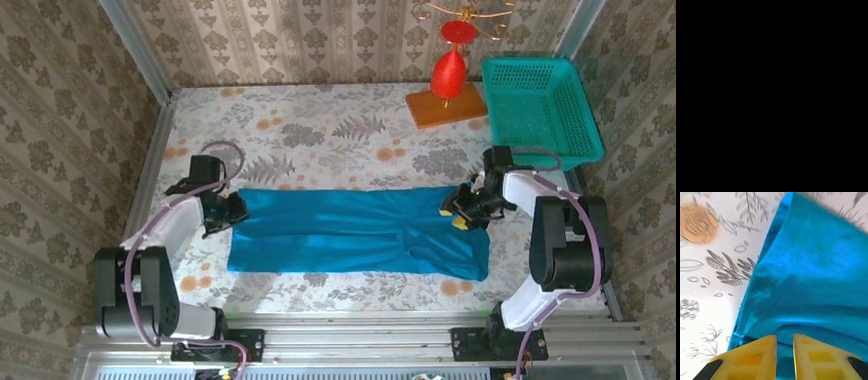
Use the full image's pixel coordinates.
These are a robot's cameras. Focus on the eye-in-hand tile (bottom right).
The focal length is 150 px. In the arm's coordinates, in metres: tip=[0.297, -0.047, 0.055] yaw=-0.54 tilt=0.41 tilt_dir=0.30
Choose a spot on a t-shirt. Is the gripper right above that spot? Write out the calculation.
T-shirt: at (824, 278)
Where the gripper would land: (771, 317)
Gap right in the image ≈ 0.049 m
Gap up in the image ≈ 0.034 m
Image right, in the arm's axes = (cos(yaw), sin(yaw)) = (cos(-0.54), sin(-0.54)) = (0.858, -0.514)
Image up, in the arm's axes = (-sin(yaw), cos(yaw)) = (0.514, 0.858)
Move = gap right * image right + gap up * image up = 0.049 * (0.858, -0.514) + 0.034 * (0.514, 0.858) = (0.060, 0.004) m
New position = tip + move = (0.297, -0.047) + (0.060, 0.004) = (0.357, -0.043) m
Distance to move = sqrt(0.060^2 + 0.004^2) = 0.060 m
Lined up (within 0.02 m)? 0.060 >= 0.02, so no
